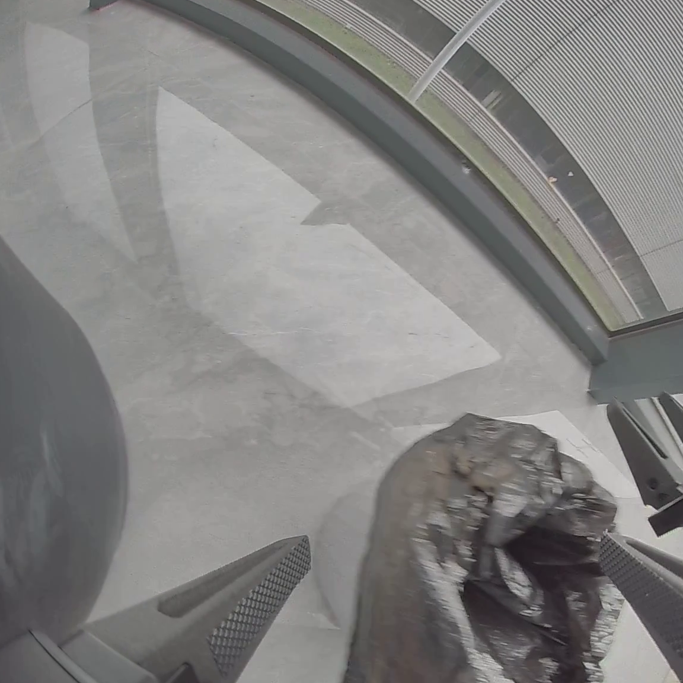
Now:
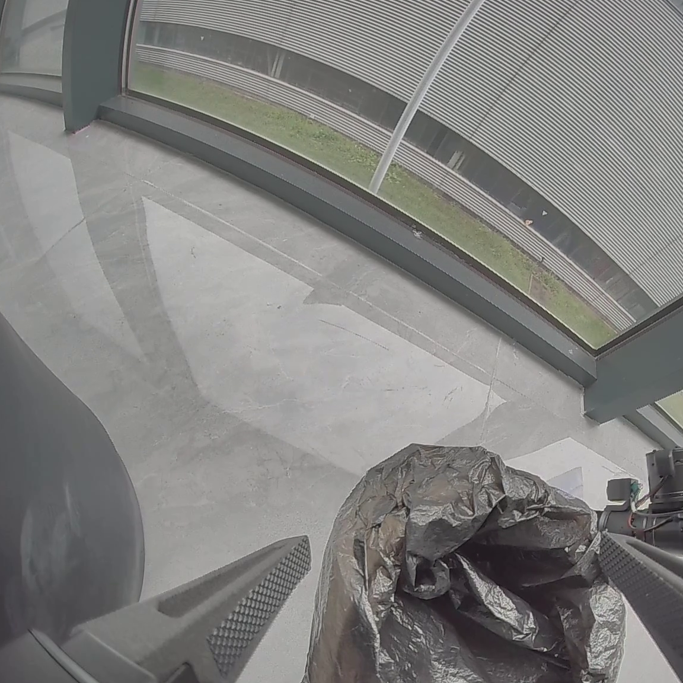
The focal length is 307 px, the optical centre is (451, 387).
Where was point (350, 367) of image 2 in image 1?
[376, 303]
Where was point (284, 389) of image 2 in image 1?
[302, 316]
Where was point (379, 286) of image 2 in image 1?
[415, 218]
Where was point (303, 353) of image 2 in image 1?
[327, 279]
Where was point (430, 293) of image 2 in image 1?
[465, 236]
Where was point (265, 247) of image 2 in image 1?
[298, 151]
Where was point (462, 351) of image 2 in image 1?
[488, 306]
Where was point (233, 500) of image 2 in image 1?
[231, 435]
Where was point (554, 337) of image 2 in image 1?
[576, 310]
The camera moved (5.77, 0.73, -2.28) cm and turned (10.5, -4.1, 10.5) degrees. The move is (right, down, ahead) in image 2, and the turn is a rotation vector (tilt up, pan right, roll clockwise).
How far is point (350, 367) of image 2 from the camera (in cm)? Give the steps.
Match in image 1: (376, 303)
Lens distortion: small
With the camera's turn undone = (376, 303) rotated by (-10.5, 4.1, -10.5) degrees = (392, 374)
Parallax in x = 392 − 350 = 42 px
Pixels from centre = 392 − 451 = -59 px
Depth = (focal length × move right − pixels from centre × move ahead) / parallax = (307 × 5.77 − (-59) × (-2.28)) / 42 = (1771.39 − 134.52) / 42 = 1636.87 / 42 = 39.0 cm
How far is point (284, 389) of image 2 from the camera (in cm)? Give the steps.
Match in image 1: (302, 316)
Lens distortion: too large to triangulate
Depth ≈ 33.9 cm
